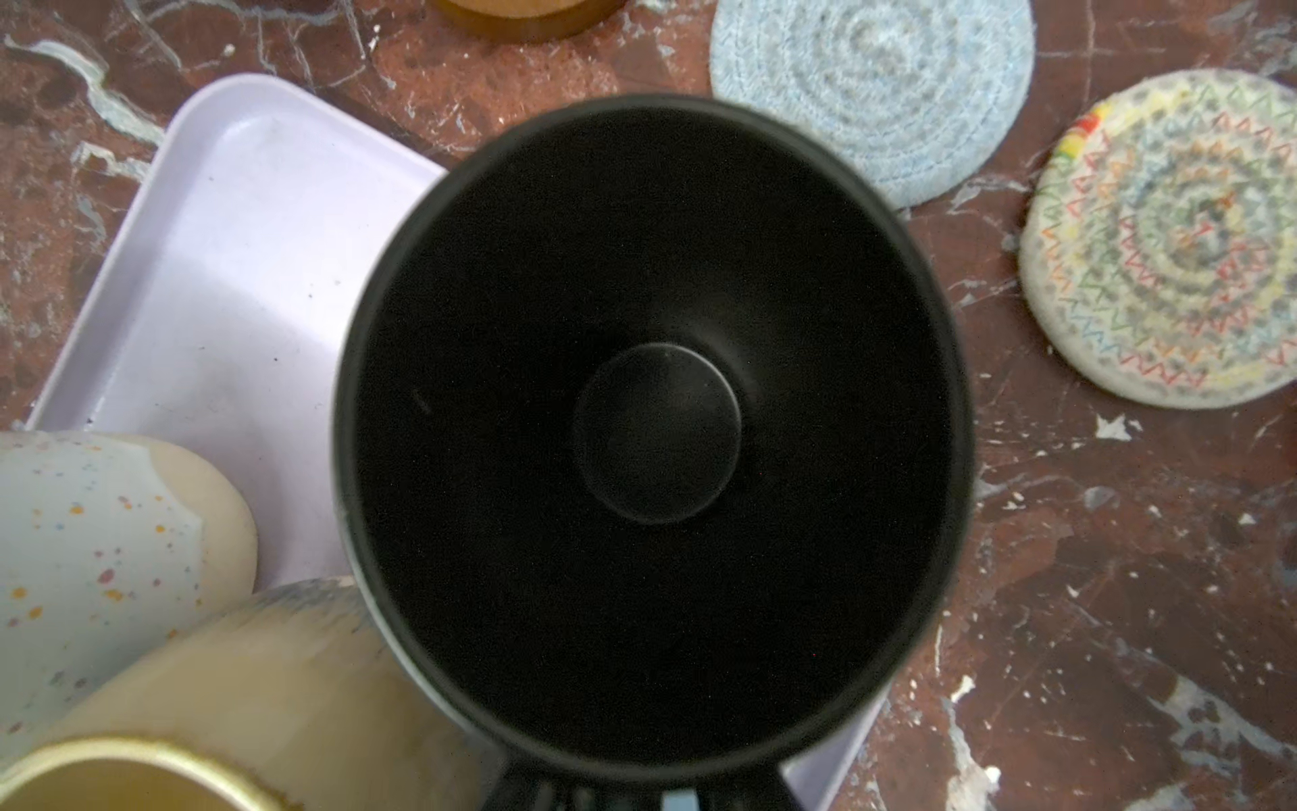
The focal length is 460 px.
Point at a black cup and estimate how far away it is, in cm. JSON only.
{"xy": [655, 420], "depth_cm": 14.9}
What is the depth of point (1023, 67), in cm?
15.5
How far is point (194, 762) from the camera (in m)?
0.079
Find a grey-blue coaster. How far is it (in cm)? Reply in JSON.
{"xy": [902, 80], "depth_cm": 15.8}
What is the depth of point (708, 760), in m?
0.065
